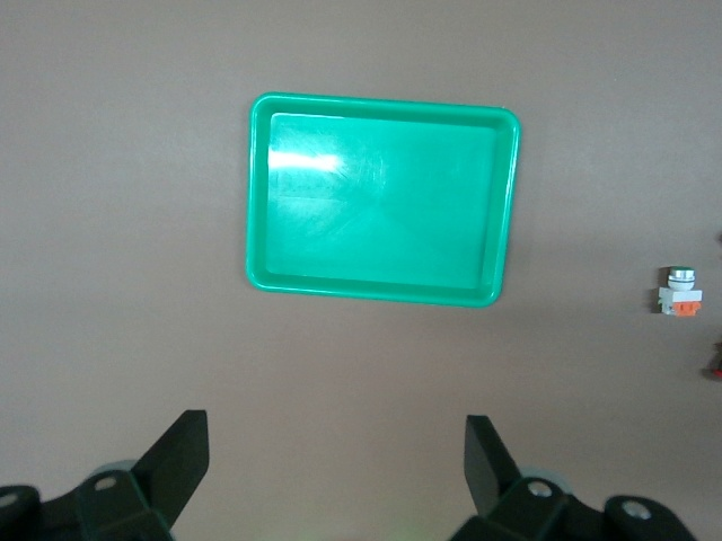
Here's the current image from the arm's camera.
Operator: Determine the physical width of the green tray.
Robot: 0.336 m
